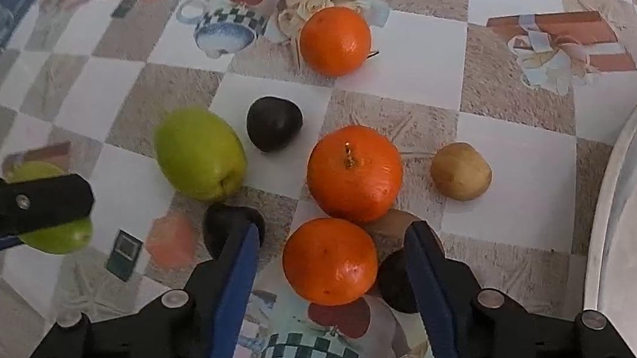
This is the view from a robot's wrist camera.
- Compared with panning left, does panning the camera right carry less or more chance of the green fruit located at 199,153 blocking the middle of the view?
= less
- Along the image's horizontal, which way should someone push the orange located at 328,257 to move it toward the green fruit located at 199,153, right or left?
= left
